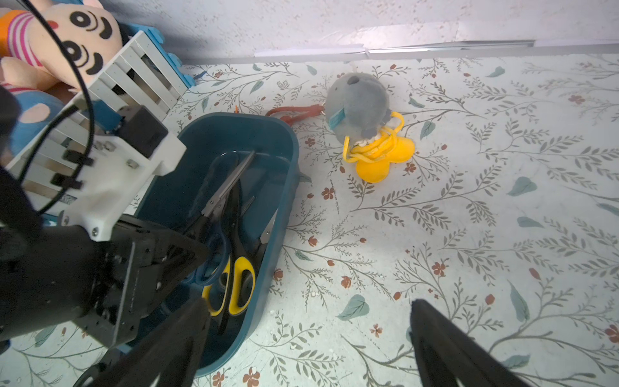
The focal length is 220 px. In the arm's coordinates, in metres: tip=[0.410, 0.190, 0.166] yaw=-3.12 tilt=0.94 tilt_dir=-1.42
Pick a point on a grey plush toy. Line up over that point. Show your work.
Grey plush toy: pixel (358, 94)
Going straight down, the gripper lands at: (334, 309)
Gap right in the image ≈ 0.043 m
Gap up in the image ≈ 0.199 m
Image right, in the arm's axes = (cos(yaw), sin(yaw)) = (cos(-3.12), sin(-3.12)) = (-1.000, -0.022)
Image up, in the arm's axes = (-sin(yaw), cos(yaw)) = (0.022, -1.000)
Move = gap right · image right + gap up · image up = 0.043 · (-1.000, -0.022) + 0.199 · (0.022, -1.000) = (-0.039, -0.200) m
New position = tip + move = (0.410, 0.190) + (-0.039, -0.200) = (0.371, -0.010) m
Length of the move = √((-0.039)² + (-0.200)²) = 0.204 m
Lined up to begin with (within 0.02 m)? 0.204 ≥ 0.02, so no
